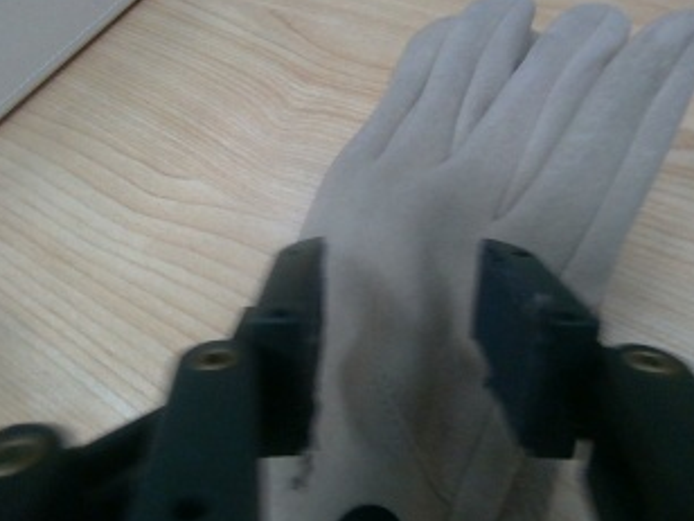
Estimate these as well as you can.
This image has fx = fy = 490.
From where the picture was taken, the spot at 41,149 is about 21.0 centimetres away.
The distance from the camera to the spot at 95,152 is 20.5 centimetres.
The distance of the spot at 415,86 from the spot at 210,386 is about 12.5 centimetres.
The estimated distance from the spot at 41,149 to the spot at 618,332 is 23.0 centimetres.
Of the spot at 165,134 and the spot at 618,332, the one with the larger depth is the spot at 165,134.
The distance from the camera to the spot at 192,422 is 5.7 centimetres.
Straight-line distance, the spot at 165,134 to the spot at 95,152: 3.1 centimetres.
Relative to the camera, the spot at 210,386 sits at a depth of 6.3 centimetres.
